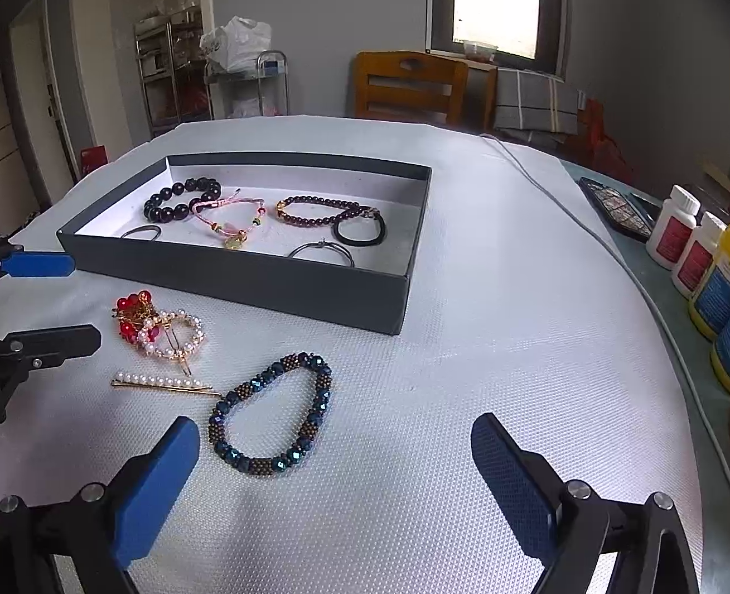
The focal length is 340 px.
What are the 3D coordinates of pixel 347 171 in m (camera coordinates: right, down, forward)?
(-0.015, -0.117, 0.306)

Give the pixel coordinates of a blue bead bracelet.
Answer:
[320, 407]

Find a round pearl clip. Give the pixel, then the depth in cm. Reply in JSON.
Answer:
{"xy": [174, 319], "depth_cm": 19.1}

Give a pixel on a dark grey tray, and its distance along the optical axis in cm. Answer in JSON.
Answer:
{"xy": [252, 284], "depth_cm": 18.9}

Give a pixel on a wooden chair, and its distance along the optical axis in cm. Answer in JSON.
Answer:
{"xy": [407, 87], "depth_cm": 111.9}

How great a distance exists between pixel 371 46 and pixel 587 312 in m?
1.31

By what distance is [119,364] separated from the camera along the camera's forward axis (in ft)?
0.53

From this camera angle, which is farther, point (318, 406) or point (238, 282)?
point (238, 282)

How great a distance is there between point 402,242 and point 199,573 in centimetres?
24.4

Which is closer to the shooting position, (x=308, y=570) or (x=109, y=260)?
(x=308, y=570)

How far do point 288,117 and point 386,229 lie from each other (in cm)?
49.7

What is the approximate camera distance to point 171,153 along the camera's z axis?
47.5cm

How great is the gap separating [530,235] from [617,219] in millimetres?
176

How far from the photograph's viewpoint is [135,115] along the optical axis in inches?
74.23

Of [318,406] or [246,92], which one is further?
[246,92]

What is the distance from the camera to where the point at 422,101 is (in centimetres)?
109.7

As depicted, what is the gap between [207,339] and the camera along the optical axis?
0.18 m

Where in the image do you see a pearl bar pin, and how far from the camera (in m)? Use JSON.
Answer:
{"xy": [159, 381], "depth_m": 0.153}

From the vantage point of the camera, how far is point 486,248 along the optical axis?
26.8cm

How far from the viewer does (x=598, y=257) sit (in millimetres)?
281

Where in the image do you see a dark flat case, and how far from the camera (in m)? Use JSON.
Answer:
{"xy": [616, 205], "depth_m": 0.377}

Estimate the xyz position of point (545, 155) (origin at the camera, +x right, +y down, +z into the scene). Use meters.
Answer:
(0.331, -0.260, 0.525)

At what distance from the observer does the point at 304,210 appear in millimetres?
294
